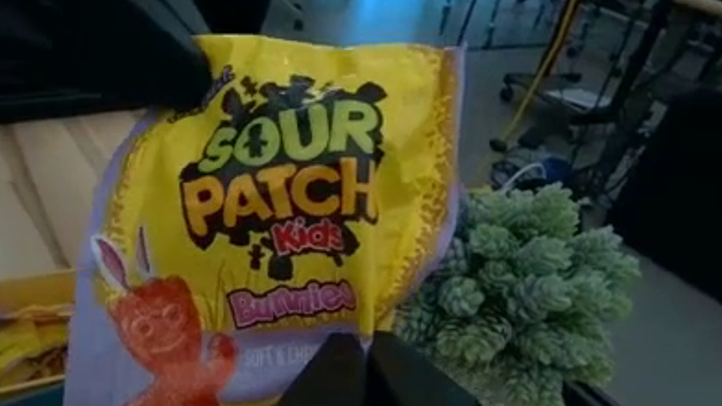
> How far away from the viewer does the spot at 671,296 sit?
A. 3968 mm
B. 1154 mm
C. 7359 mm
D. 2139 mm
D
> What distance is there between the spot at 519,288 and the yellow packet @ 279,222?
A. 228 mm
B. 329 mm
C. 476 mm
D. 688 mm
A
> checking depth order, the spot at 519,288 or the yellow packet @ 279,222 nearer the camera?
A. the spot at 519,288
B. the yellow packet @ 279,222
B
> Can you tell how far the spot at 649,281 is from the camera?
A. 4098 mm
B. 2187 mm
C. 1167 mm
B
